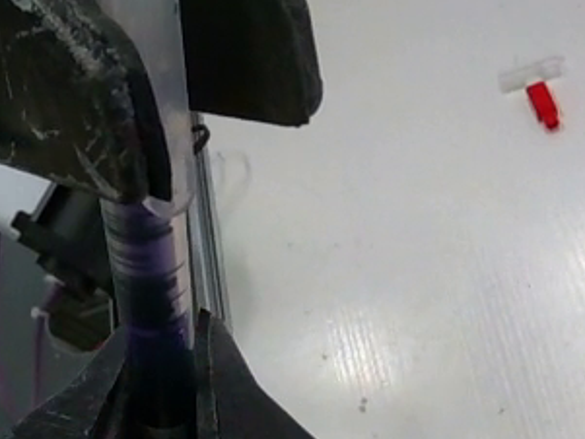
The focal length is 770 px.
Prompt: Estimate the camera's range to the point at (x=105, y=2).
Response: 78 millimetres

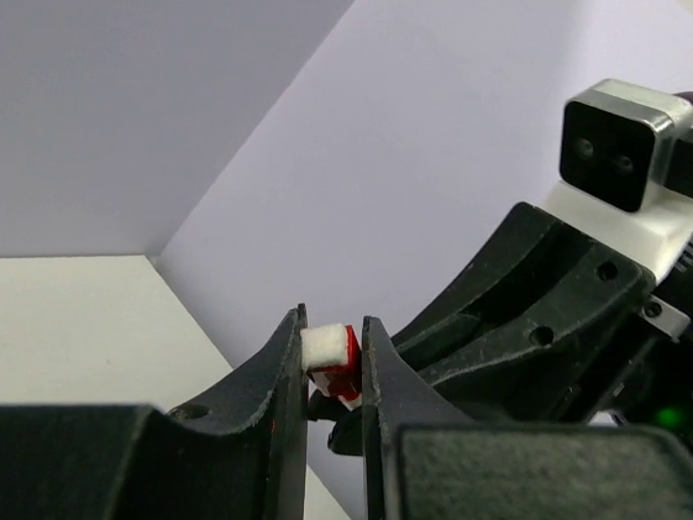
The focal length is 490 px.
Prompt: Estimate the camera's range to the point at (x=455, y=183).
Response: 748 millimetres

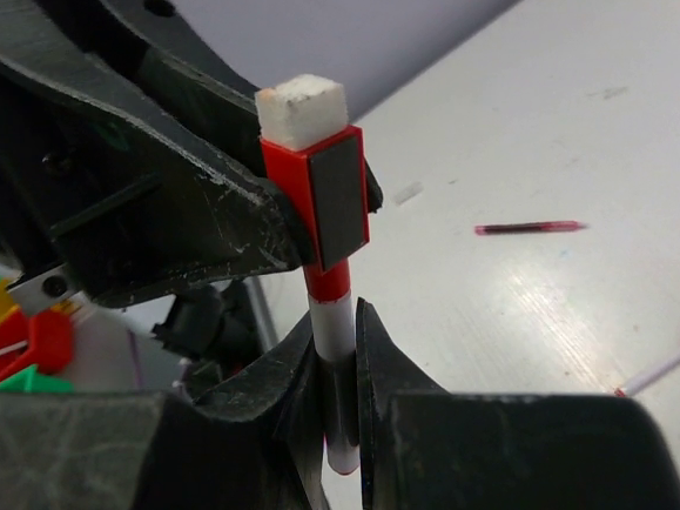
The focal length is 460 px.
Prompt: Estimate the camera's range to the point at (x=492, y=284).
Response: 508 millimetres

